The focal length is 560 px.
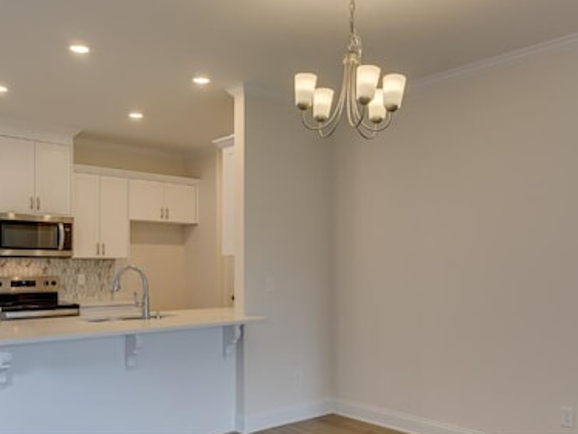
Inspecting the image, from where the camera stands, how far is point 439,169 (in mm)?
4277

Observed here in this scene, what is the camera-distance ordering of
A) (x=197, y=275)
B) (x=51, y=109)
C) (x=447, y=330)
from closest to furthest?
(x=447, y=330) → (x=51, y=109) → (x=197, y=275)

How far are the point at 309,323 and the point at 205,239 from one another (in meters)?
2.40

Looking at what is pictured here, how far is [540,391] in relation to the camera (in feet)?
11.9

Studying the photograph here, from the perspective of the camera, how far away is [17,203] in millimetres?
5251

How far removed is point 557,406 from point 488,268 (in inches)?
38.1

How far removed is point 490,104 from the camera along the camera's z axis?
4.04 metres

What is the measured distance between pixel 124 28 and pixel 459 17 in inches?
76.3

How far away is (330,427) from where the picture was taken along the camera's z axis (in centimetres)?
436

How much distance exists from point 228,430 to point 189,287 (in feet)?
9.41

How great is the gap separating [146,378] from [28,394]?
808 mm

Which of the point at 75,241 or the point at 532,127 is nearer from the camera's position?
the point at 532,127

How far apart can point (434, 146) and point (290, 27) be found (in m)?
1.56

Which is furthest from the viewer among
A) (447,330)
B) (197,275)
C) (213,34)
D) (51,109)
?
(197,275)

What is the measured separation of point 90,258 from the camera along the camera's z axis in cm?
589

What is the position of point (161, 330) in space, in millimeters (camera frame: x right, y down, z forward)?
(-834, 747, 3553)

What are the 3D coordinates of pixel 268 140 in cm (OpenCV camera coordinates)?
(-17, -61, 452)

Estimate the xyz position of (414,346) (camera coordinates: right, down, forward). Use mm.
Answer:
(961, 1003, 4316)

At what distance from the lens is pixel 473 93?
13.6 ft

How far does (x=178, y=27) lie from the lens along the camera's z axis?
332cm

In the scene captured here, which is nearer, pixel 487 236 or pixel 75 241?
pixel 487 236

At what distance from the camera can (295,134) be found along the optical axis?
4725 mm

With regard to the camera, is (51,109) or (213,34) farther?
(51,109)
